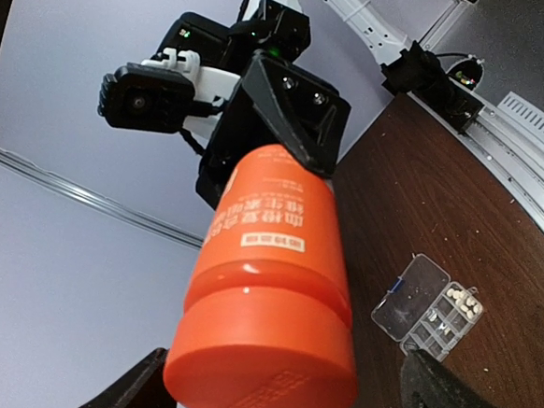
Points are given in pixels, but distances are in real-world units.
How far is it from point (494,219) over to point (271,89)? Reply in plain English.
Estimated: 38.7 centimetres.
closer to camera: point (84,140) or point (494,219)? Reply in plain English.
The closer one is point (494,219).
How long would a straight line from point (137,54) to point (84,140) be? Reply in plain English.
Roughly 29.7 centimetres in a straight line.
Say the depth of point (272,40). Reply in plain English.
Its depth is about 26.3 centimetres.
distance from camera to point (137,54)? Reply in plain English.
Its depth is about 63.0 centimetres.
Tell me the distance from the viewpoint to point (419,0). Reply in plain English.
It's roughly 58.5 centimetres from the lens.
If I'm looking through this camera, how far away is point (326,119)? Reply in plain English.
Roughly 17.2 centimetres from the viewpoint.
